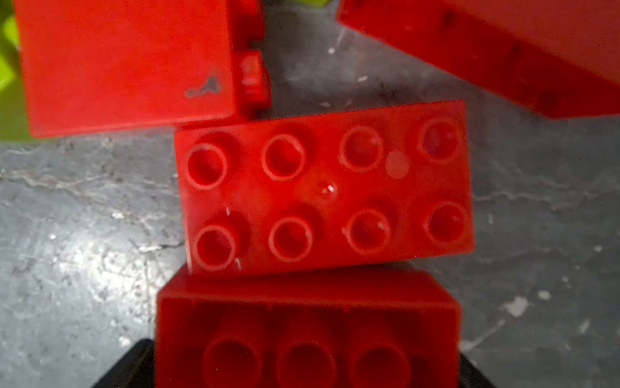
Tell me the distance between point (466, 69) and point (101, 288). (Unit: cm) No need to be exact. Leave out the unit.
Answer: 11
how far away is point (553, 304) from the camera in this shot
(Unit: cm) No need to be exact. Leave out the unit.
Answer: 10
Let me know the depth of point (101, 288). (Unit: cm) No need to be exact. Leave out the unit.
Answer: 10
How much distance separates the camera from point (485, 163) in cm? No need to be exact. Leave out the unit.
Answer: 10
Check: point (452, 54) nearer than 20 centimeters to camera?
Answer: yes
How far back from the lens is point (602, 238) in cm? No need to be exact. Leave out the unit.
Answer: 10
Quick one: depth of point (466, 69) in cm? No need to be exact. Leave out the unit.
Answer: 9
